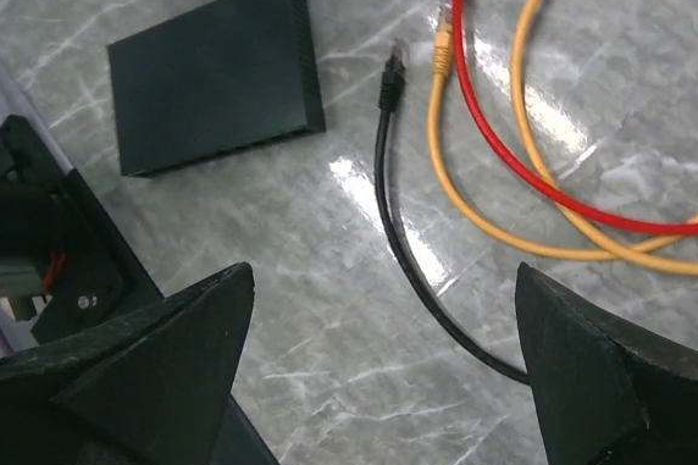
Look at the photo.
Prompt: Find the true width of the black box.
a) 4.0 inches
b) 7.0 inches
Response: a

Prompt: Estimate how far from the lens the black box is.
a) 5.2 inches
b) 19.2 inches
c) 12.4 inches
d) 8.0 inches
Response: c

